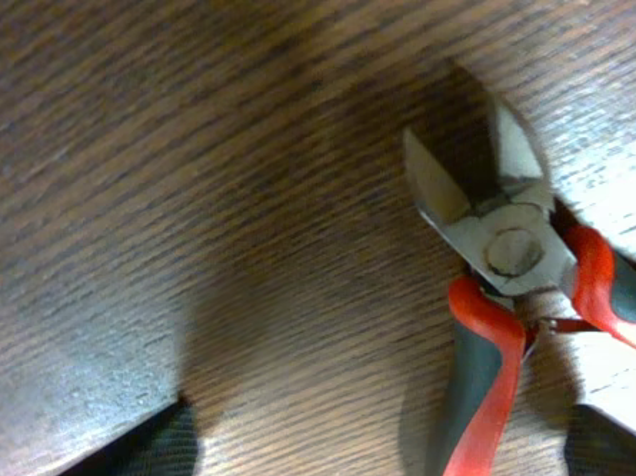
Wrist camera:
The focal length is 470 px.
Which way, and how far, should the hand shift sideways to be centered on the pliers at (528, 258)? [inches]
Right 0.9 in
